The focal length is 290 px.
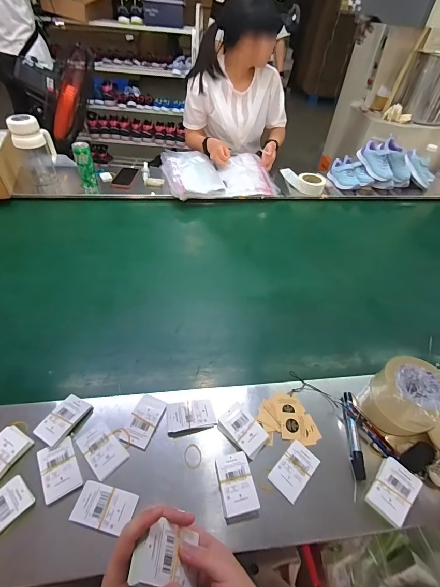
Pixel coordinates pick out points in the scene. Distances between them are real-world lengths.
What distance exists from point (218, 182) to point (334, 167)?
51.5 centimetres

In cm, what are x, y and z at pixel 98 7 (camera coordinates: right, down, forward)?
(-68.7, -161.9, 164.7)

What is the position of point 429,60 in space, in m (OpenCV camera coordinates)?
(0.835, -0.930, 1.161)

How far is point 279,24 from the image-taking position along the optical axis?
99.2cm

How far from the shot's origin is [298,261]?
0.829m

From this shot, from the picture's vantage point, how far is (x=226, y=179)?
1118 millimetres

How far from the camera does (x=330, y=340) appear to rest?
730 millimetres

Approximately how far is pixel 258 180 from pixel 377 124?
25.84 inches

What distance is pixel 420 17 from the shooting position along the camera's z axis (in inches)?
42.43

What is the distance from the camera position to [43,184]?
1.098 m

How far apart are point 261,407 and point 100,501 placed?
0.283 meters

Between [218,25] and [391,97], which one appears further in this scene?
[391,97]

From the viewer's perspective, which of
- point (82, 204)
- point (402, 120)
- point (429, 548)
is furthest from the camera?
point (402, 120)

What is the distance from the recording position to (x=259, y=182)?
1.087 metres

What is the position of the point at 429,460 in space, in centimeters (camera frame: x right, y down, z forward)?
(33.9, 27.1, 47.1)

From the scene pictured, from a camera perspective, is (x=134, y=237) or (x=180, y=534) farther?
(x=134, y=237)

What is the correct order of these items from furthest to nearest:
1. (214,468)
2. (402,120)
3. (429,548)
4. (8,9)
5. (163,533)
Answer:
(8,9)
(402,120)
(429,548)
(214,468)
(163,533)

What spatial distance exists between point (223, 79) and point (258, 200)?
49.9 cm

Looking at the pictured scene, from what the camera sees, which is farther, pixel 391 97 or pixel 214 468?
pixel 391 97

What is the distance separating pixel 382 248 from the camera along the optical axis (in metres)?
1.048

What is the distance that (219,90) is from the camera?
3.787ft

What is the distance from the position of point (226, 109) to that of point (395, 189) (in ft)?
2.520

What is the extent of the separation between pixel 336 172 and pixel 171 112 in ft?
4.690
